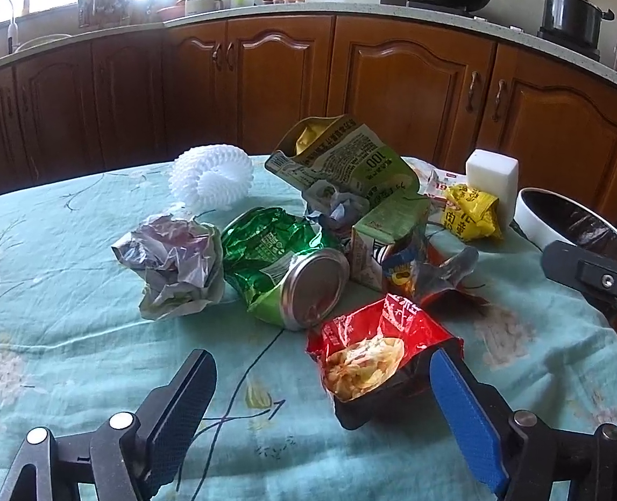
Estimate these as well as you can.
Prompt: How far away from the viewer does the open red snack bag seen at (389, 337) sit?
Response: ~15.0 centimeters

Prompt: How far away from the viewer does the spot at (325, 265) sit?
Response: ~20.0 centimeters

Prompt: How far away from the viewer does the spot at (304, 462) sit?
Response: ~13.1 centimeters

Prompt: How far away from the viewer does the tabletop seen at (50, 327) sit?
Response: ~17.5 centimeters

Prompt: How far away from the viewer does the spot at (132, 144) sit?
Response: ~120.1 centimeters

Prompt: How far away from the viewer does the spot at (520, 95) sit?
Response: ~62.3 centimeters

